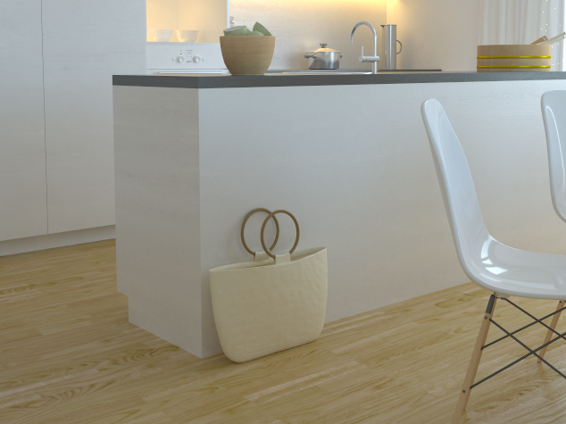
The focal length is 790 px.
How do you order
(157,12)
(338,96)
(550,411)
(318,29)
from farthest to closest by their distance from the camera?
(318,29) > (157,12) > (338,96) > (550,411)

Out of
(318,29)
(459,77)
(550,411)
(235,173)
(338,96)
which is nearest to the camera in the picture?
(550,411)

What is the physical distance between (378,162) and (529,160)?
1062 millimetres

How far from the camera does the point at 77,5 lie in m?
4.13

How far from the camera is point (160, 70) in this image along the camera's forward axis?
178 inches

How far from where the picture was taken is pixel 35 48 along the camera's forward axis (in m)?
4.02

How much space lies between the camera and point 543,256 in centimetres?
215

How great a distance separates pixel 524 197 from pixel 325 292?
4.71 feet

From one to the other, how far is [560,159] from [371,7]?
397 cm

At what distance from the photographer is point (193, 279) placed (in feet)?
8.93

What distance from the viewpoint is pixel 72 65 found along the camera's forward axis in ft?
13.7

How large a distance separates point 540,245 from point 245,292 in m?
1.95

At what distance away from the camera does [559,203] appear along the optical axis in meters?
2.56

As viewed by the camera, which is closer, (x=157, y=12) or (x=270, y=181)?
(x=270, y=181)

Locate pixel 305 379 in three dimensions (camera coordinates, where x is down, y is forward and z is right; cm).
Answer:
(52, 255, 7)

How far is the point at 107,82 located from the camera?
430cm

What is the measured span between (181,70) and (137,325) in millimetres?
1995

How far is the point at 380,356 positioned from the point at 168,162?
99 centimetres

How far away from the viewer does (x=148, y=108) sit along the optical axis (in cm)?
283

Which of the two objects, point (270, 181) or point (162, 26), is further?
point (162, 26)

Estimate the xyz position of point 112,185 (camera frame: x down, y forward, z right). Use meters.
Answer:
(-0.15, 4.42, -0.95)

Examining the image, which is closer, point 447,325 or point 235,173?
point 235,173

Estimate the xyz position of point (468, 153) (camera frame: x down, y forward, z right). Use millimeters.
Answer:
(-259, 3511, 828)
